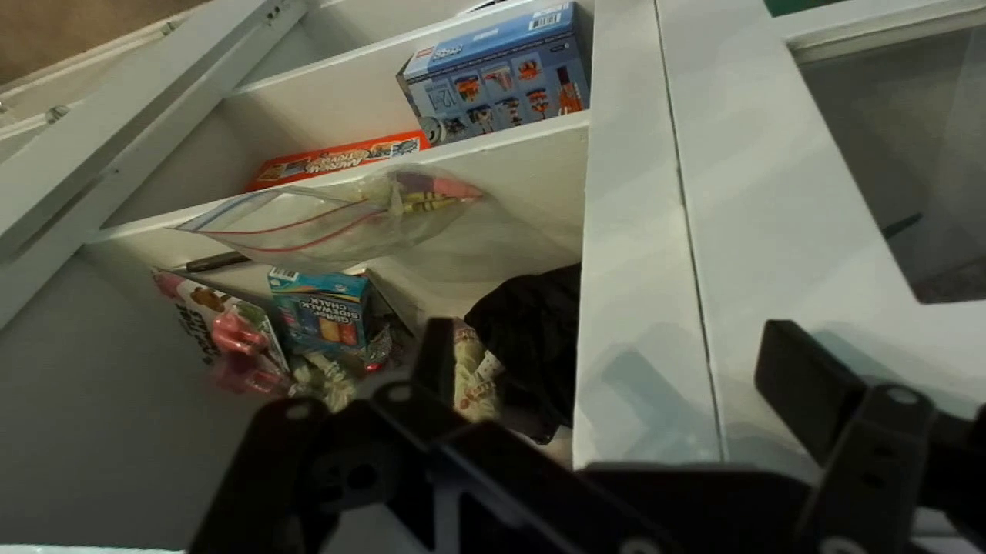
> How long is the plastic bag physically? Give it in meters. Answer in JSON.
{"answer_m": 0.175}
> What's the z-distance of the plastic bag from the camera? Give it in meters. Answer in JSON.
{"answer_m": 0.363}
